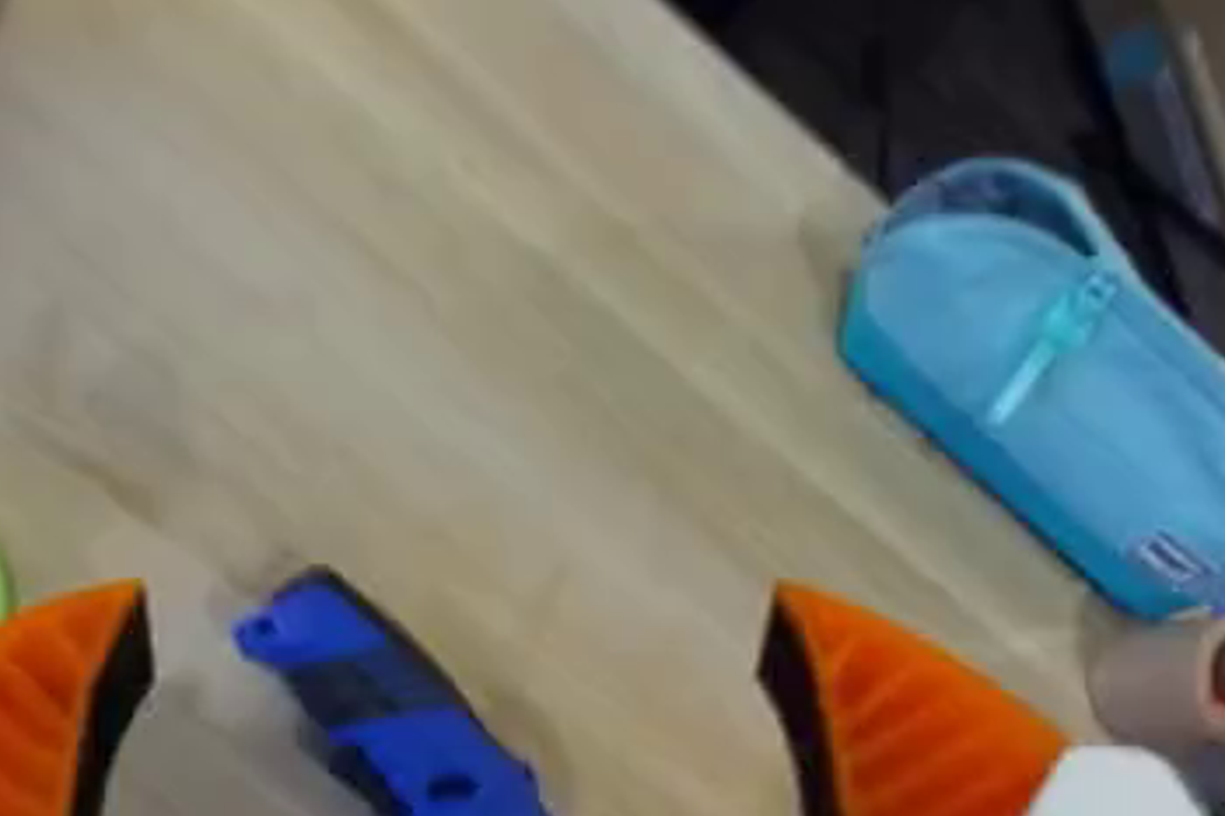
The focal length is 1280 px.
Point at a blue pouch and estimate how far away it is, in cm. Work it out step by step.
Location: (1097, 376)
Edge pixels: (996, 497), (1176, 316)
Apparent size = √((1176 − 996)² + (497 − 316)²) = 255 px
Physical size ≈ 10.4 cm
Depth = focal length × physical size ÷ apparent size = 1280 × 10.4 ÷ 255 = 52.2 cm
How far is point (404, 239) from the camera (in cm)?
50.6
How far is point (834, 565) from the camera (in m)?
0.552
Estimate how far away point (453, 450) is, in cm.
50.3
